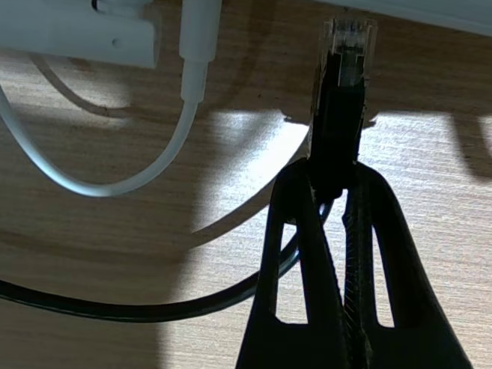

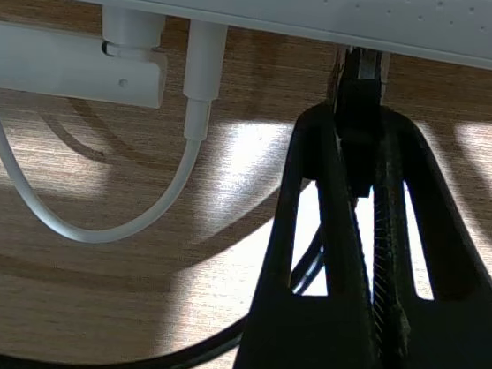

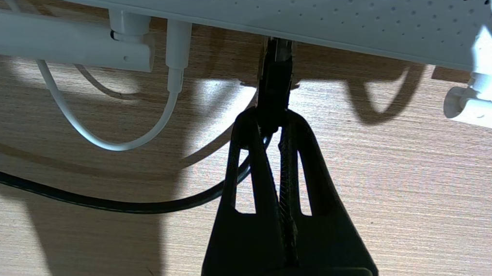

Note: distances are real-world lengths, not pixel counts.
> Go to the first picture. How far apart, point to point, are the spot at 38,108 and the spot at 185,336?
4.0 inches
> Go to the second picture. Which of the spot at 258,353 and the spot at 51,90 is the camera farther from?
the spot at 51,90
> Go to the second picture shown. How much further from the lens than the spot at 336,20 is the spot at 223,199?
2.2 inches
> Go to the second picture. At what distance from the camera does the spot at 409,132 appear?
4.4 inches
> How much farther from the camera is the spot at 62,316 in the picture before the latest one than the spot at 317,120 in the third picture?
1.5 inches
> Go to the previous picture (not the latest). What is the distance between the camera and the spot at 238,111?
6.1 inches
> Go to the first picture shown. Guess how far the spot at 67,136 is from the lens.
5.9 inches
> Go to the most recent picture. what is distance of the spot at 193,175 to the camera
6.6 inches
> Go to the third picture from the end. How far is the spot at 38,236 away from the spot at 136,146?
2.1 inches
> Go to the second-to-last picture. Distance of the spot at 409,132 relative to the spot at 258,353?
2.2 inches
